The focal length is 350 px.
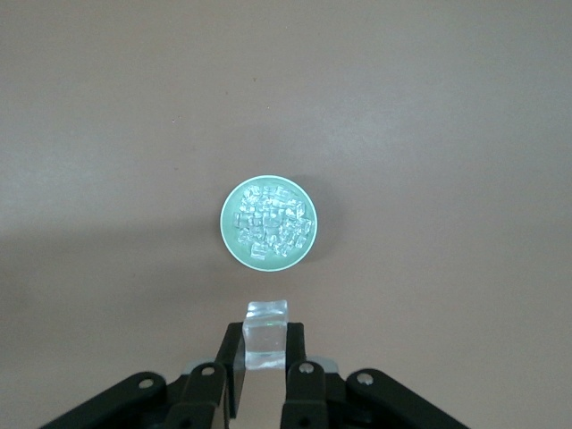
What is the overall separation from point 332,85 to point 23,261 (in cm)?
56.4

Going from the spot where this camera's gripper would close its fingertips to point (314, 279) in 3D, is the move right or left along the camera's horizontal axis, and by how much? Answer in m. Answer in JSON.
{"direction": "right", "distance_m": 0.051}

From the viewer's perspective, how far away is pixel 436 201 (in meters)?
0.52

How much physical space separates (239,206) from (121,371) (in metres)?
0.35

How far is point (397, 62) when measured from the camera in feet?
1.61

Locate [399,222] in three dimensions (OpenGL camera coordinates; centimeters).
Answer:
(16.8, -0.9, -52.2)

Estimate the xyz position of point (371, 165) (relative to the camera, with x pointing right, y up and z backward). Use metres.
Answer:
(0.123, 0.074, -0.513)

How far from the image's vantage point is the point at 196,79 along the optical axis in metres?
0.51

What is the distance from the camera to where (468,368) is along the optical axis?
1.805 ft

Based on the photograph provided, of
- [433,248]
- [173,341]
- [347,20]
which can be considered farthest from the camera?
[173,341]

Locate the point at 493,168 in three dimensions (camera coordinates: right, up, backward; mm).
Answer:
(303, 70, -505)

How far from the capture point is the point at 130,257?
0.55 meters

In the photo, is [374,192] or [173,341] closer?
[374,192]

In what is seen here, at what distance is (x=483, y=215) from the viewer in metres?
0.52

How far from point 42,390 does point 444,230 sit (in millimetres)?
719

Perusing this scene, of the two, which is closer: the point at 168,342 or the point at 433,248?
the point at 433,248

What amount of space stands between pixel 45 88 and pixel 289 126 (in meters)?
0.38

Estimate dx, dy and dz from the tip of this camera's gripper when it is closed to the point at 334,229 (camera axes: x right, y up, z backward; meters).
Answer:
(0.082, 0.039, -0.364)

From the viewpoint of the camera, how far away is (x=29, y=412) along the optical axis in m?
0.60

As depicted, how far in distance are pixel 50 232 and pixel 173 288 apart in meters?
0.22

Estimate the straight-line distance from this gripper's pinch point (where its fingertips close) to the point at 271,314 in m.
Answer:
0.01

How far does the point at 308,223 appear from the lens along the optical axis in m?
0.49

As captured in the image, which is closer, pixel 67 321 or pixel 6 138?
pixel 6 138

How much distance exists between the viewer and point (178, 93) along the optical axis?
0.51 metres

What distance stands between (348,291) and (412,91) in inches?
12.33

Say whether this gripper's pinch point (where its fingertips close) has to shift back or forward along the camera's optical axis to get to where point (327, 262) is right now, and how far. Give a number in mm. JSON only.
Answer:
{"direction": "forward", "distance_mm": 371}

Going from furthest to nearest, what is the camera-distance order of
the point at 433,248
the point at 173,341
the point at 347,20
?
the point at 173,341, the point at 433,248, the point at 347,20
